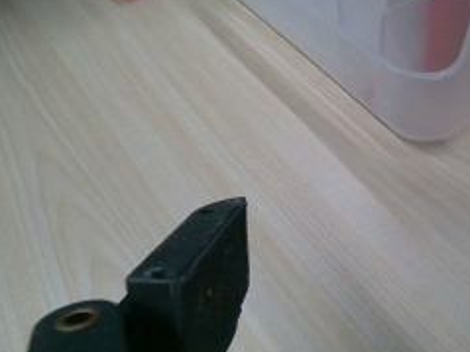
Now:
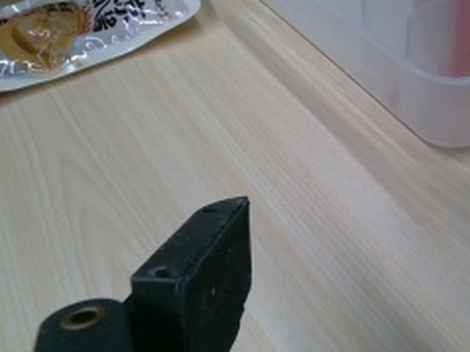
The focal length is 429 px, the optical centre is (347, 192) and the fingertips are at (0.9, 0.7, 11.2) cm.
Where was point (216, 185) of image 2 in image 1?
[195, 178]
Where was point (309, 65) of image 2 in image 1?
[287, 64]
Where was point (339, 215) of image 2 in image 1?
[317, 206]
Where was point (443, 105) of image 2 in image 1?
[416, 99]
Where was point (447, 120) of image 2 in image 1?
[419, 115]
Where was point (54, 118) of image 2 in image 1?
[27, 111]
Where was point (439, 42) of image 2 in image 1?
[411, 39]
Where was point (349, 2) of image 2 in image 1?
[326, 2]
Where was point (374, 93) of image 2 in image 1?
[350, 90]
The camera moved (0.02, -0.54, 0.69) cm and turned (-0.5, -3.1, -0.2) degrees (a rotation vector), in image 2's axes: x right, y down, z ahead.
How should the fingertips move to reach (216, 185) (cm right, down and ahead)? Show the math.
In image 1: (195, 178)
Lens distortion: small
With the camera's turn undone = (195, 178) rotated by (0.5, 3.1, 0.2) degrees = (221, 174)
Disparity in y = 174 - 185 = -11 px
Pixels from centre = 174 - 192 = -18 px
Depth = (focal length * move down - pixels from centre * move ahead) / disparity = (429 * (-0.54) - (-18) * 0.69) / (-11) = (-231.66 - (-12.42)) / (-11) = -219.24 / (-11) = 19.9 cm
Right of the camera = (x - centre x) * depth / focal length = (216 - 347) * 19.9 / 429 = -6.1 cm
Down from the camera = (y - centre y) * depth / focal length = (185 - 192) * 19.9 / 429 = -0.3 cm
From the fingertips = (right, down, depth) - fingertips = (-6.1, -0.3, 19.9) - (0.9, 0.7, 11.2) = (-7.0, -1.0, 8.7) cm
Between the fingers? no
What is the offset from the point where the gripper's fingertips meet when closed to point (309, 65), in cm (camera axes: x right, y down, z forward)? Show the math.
In image 1: (287, 64)
Lens distortion: small
With the camera's turn undone = (287, 64) rotated by (0.5, 3.1, 0.2) degrees = (311, 61)
Disparity in y = 61 - 65 = -4 px, too small to triangulate
Estimated depth: about 24.3 cm
Right of the camera = (x - centre x) * depth / focal length = (309 - 347) * 24.3 / 429 = -2.2 cm
Down from the camera = (y - centre y) * depth / focal length = (65 - 192) * 24.3 / 429 = -7.2 cm
From the fingertips = (right, down, depth) - fingertips = (-2.2, -7.2, 24.3) - (0.9, 0.7, 11.2) = (-3.1, -7.9, 13.1) cm
Between the fingers? no
